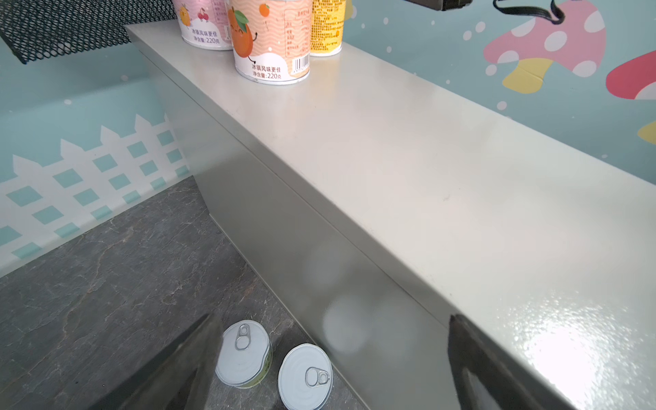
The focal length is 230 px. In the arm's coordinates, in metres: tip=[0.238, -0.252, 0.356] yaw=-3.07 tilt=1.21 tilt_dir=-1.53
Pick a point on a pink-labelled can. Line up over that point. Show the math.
Pink-labelled can: pixel (201, 14)
Spot straight below the gripper: (308, 395)
Gap right in the image ≈ -0.131 m
Gap up in the image ≈ 0.249 m
Image right, in the arm's axes = (cos(yaw), sin(yaw)) = (cos(-3.07), sin(-3.07)) = (-0.997, -0.072)
Image up, in the arm's axes = (-sin(yaw), cos(yaw)) = (0.072, -0.997)
Move = gap right × image right + gap up × image up = -0.131 × (-0.997, -0.072) + 0.249 × (0.072, -0.997) = (0.149, -0.239) m
New position = tip + move = (0.238, -0.252) + (0.149, -0.239) = (0.387, -0.491) m
Distance to move = √(0.149² + (-0.239)²) = 0.282 m
Lined up before moving (within 0.02 m)? 0.282 ≥ 0.02, so no
